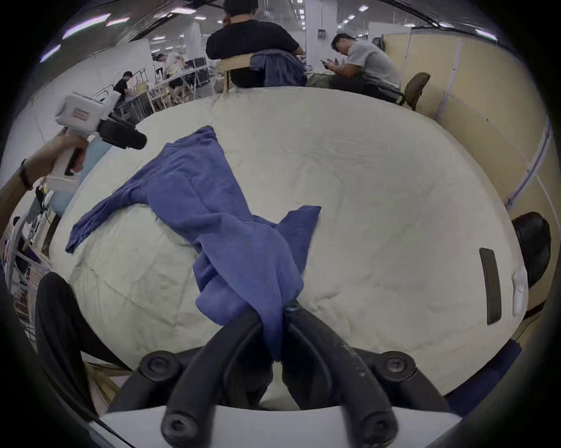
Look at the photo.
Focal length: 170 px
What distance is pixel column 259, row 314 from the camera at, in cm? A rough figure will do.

9 centimetres

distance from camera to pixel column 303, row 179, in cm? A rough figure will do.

26 centimetres

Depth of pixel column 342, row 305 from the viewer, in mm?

157 millimetres

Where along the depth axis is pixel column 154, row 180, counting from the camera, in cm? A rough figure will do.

29 centimetres

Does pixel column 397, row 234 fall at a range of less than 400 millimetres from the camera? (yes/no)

Yes

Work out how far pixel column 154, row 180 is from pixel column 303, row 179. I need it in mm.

316 millimetres

